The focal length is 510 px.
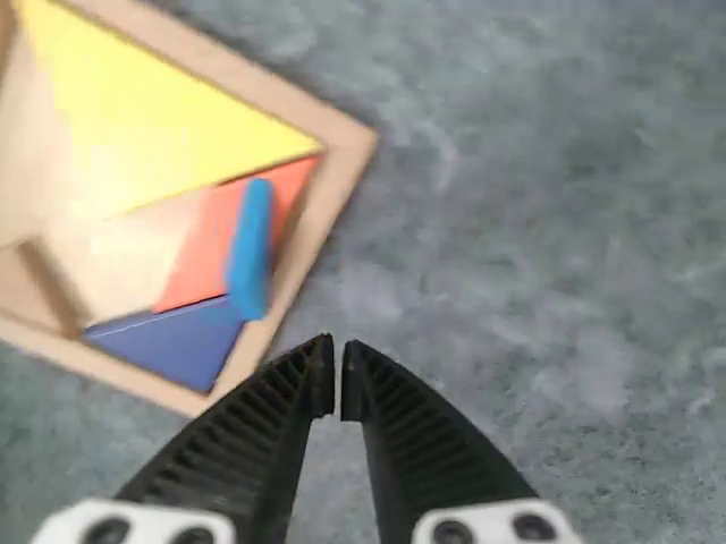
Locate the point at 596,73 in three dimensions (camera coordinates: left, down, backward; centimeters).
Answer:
(-6.8, -6.1, -15.8)

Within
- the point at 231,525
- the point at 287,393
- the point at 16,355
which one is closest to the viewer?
the point at 231,525

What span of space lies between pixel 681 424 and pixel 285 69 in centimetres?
19.9

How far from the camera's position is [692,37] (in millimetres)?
154

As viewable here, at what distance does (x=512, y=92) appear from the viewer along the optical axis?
6.29 inches

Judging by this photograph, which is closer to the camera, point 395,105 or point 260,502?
point 260,502

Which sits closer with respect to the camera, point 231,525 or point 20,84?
point 231,525

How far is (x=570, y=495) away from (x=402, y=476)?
16.5cm

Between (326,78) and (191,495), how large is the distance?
12.3cm

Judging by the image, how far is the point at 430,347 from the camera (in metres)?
0.192

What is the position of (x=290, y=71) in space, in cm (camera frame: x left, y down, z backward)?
(2.5, -6.1, -15.7)

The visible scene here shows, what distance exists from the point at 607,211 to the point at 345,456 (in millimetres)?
136

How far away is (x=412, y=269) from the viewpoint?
0.181 meters

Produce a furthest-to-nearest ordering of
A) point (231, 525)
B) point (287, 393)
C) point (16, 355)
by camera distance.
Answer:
point (16, 355)
point (287, 393)
point (231, 525)

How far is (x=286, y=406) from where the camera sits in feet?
0.336

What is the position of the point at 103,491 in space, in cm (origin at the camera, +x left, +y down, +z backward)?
(11.3, 9.2, -21.5)

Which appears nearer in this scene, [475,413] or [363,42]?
[363,42]

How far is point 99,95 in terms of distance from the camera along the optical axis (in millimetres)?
152

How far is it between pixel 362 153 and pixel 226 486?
10.6 centimetres

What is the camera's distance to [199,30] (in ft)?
0.502

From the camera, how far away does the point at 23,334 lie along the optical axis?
177 mm

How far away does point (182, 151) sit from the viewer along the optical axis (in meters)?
0.157
